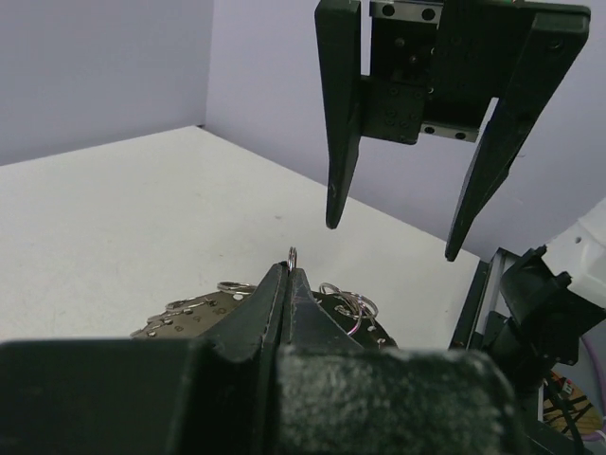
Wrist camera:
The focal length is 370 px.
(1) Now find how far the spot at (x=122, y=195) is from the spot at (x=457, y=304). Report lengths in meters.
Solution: Approximately 0.537 m.
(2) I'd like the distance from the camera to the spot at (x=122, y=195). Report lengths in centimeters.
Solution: Approximately 58.5 cm.
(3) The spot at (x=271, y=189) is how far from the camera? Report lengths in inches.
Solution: Its depth is about 28.0 in.
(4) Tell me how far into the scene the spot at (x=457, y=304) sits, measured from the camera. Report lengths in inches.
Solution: 21.2 in.
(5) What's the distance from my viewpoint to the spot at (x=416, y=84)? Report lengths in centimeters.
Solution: 21.8 cm, roughly.
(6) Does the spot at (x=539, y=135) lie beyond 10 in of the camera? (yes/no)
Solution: yes
